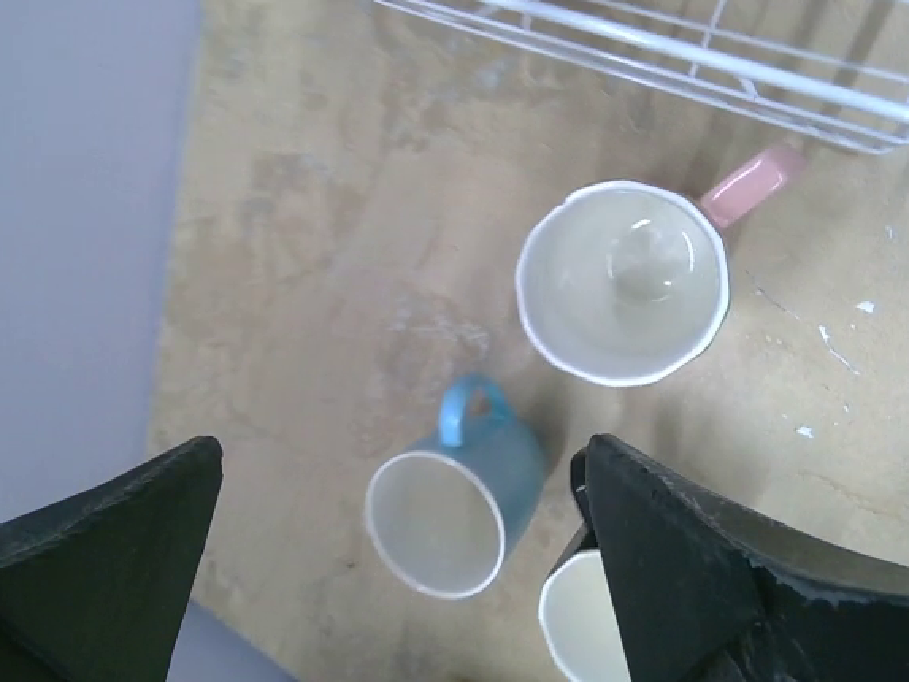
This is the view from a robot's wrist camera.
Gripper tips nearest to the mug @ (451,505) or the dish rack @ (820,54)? mug
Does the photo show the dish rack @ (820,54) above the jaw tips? yes
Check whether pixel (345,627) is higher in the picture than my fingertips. no
